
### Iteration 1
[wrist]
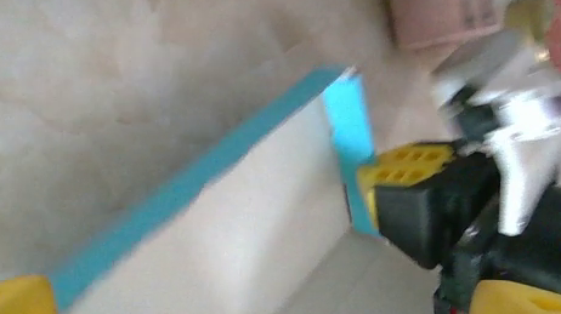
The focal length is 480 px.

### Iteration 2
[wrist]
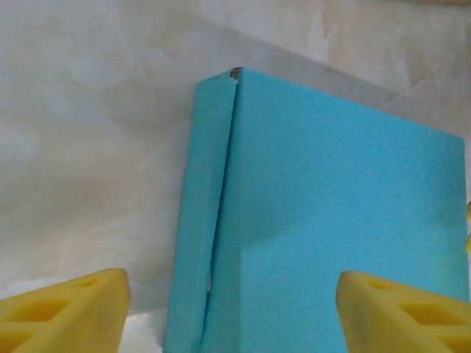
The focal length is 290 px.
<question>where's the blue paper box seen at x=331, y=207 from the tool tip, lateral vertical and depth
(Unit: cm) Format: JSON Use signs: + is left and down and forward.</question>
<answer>{"left_cm": -4.4, "down_cm": -0.4, "forward_cm": 4.1}</answer>
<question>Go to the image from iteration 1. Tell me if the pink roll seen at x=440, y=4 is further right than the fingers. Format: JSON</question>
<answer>{"result": true}</answer>
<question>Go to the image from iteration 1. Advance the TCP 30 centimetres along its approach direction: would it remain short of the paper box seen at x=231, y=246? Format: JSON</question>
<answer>{"result": false}</answer>
